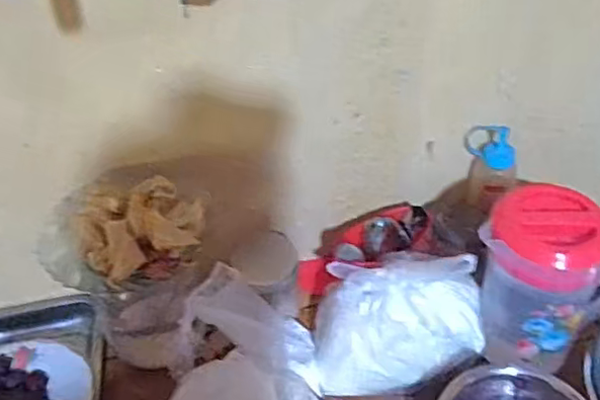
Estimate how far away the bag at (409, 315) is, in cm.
72.8
